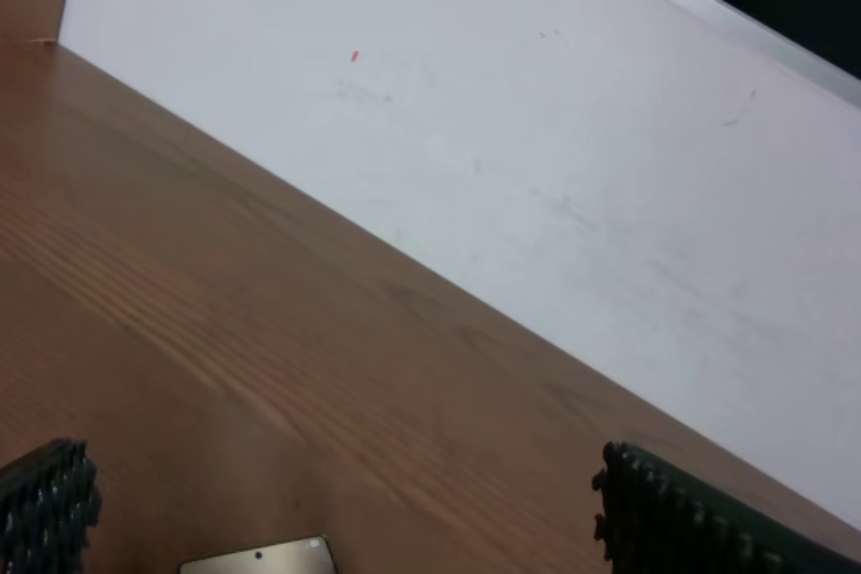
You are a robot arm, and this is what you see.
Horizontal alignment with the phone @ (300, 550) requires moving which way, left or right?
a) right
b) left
b) left
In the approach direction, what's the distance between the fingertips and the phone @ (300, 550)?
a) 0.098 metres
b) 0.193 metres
a) 0.098 metres
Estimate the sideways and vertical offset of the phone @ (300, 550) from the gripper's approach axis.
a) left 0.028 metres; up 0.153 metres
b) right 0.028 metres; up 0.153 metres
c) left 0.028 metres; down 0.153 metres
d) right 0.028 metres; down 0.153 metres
c) left 0.028 metres; down 0.153 metres
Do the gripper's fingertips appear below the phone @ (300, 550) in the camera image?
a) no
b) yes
a) no
